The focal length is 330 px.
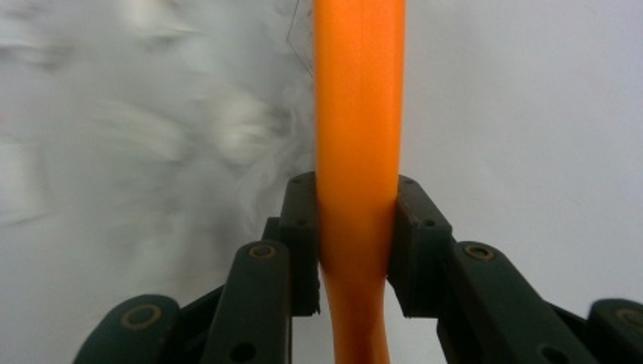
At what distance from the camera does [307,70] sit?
0.158 meters

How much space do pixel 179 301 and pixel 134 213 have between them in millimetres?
46

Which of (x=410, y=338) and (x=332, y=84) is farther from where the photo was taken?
(x=410, y=338)

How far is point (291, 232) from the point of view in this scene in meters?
0.076

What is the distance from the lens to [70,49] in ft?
0.490

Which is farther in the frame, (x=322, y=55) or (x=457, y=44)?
(x=457, y=44)

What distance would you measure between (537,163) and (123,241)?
0.207 meters

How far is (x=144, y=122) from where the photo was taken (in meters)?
0.149

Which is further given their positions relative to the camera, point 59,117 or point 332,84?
point 59,117

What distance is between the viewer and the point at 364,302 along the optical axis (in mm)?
92

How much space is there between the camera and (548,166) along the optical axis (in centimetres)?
16.9

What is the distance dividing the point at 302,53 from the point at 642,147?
184 millimetres

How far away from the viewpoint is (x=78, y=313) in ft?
0.499

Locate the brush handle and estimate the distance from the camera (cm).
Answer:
[357,106], 7.9 cm

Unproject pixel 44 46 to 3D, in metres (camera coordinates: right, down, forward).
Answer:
(-0.125, -0.061, 0.148)

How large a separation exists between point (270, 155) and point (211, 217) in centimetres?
4.1

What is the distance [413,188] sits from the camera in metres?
0.095

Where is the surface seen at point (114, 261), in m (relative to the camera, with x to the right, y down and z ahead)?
(-0.096, 0.037, 0.153)
